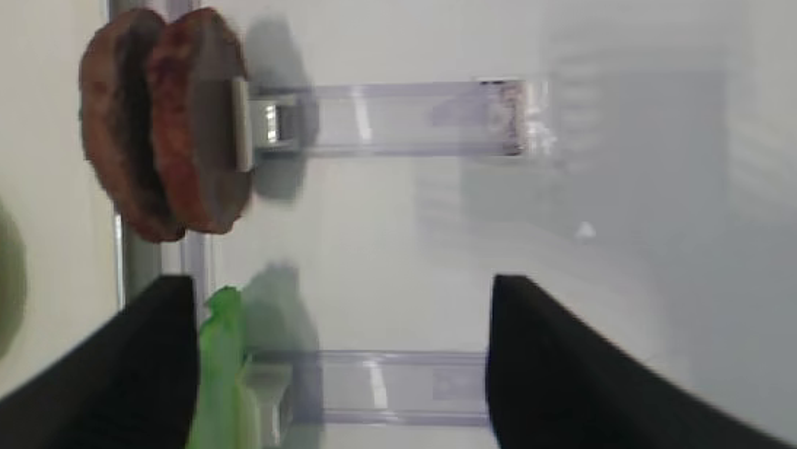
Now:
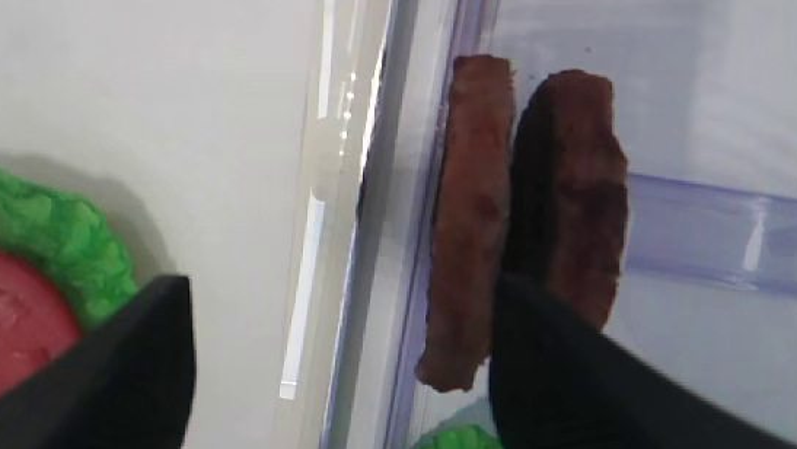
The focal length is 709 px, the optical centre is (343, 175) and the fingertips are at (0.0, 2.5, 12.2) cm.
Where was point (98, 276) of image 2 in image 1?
out of view
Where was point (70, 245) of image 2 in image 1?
out of view
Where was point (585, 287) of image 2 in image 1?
[165, 126]
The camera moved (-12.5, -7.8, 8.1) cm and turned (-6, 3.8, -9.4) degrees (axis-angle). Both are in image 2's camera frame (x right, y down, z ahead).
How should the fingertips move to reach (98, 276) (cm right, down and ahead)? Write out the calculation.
Same point in image 1: out of view, so can't triangulate
Estimated depth ≈ 24.6 cm
Right of the camera = (x − centre x) × depth / focal length = (98 − 343) × 24.6 / 709 = -8.5 cm
Down from the camera = (y − centre y) × depth / focal length = (276 − 175) × 24.6 / 709 = 3.5 cm
From the fingertips = (right, down, depth) − fingertips = (-8.5, 3.5, 24.6) − (0.0, 2.5, 12.2) = (-8.5, 1.0, 12.4) cm
Is that point where the fingertips would close? no
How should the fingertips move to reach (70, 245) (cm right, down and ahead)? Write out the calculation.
Same point in image 1: out of view, so can't triangulate
Estimated depth ≈ 24.4 cm
Right of the camera = (x − centre x) × depth / focal length = (70 − 343) × 24.4 / 709 = -9.4 cm
Down from the camera = (y − centre y) × depth / focal length = (245 − 175) × 24.4 / 709 = 2.4 cm
From the fingertips = (right, down, depth) − fingertips = (-9.4, 2.4, 24.4) − (0.0, 2.5, 12.2) = (-9.4, -0.1, 12.2) cm
Is that point where the fingertips would close? no
